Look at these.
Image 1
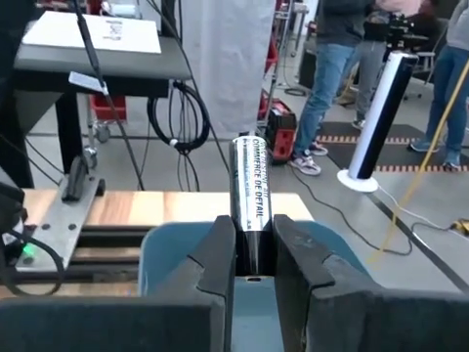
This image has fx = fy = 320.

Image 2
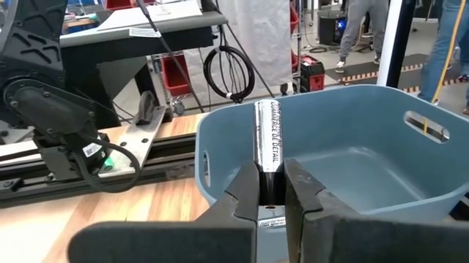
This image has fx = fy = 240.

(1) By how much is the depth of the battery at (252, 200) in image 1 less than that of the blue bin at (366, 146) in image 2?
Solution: 16.5 centimeters
